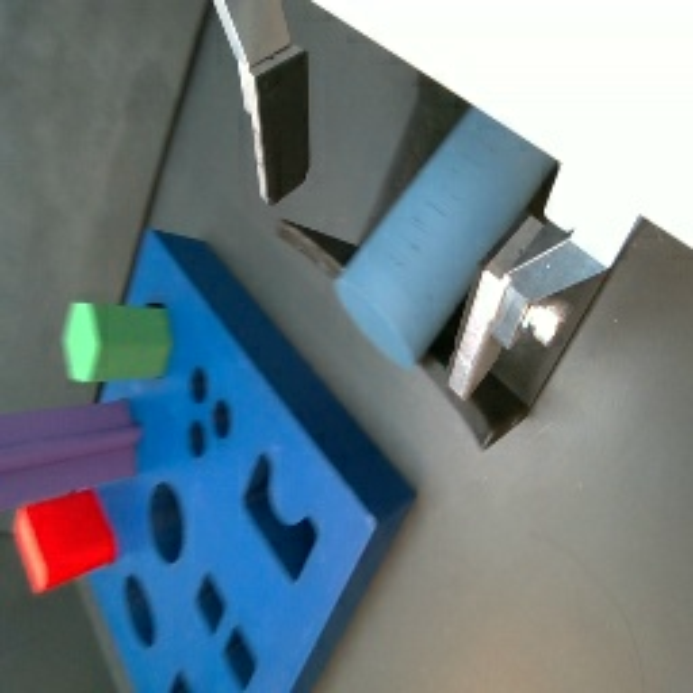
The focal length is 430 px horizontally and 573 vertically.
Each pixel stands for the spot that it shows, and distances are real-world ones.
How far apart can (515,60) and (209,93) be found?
32.9 cm

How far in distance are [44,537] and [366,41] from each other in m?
0.343

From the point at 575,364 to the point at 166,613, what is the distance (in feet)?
0.941

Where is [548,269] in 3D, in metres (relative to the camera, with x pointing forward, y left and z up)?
(0.099, -0.049, 0.014)

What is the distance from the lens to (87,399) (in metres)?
0.441

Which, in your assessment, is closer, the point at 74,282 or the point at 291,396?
the point at 291,396

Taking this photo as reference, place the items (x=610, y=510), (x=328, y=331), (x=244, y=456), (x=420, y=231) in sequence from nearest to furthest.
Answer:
1. (x=420, y=231)
2. (x=610, y=510)
3. (x=244, y=456)
4. (x=328, y=331)

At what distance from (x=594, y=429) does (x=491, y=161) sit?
0.104m

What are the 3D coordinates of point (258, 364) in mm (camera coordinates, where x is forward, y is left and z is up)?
(253, 47, -6)

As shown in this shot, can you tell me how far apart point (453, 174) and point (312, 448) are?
122 millimetres

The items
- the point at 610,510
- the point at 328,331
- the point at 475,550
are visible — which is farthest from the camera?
the point at 328,331

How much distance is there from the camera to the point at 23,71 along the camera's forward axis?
1.089 ft

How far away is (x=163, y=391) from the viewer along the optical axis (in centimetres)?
29.8

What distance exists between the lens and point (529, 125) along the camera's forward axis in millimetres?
71

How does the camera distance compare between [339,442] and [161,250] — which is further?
[161,250]

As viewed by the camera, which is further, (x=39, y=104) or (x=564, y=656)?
(x=39, y=104)

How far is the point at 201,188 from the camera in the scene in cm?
34.9

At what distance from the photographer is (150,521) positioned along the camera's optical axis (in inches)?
12.21

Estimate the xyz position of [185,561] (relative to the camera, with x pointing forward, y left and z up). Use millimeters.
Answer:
(285, 103, -108)

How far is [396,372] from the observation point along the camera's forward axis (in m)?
0.251

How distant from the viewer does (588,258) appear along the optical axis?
0.301ft

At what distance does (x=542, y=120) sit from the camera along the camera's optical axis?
0.069m

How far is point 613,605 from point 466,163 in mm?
162
